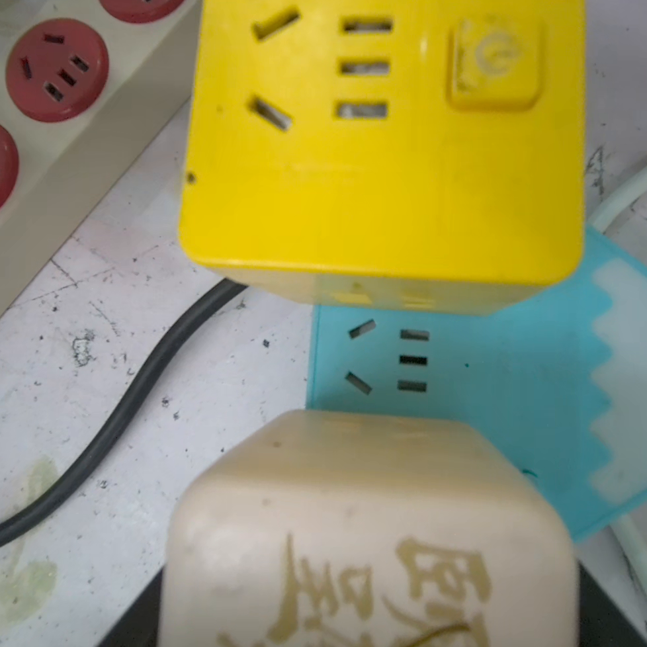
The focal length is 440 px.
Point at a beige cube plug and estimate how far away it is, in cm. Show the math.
Position in the image: (371, 560)
Endpoints: (167, 551), (573, 551)
Size in the image = 573 − 167 = 406 px
Physical size ≈ 5.4 cm
Depth = focal length × physical size ÷ size in the image = 440 × 5.4 ÷ 406 = 5.9 cm
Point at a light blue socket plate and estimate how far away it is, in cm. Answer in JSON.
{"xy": [609, 386], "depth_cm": 11.9}
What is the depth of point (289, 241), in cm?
6.5
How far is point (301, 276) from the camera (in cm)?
7.0
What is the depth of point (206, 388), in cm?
16.6
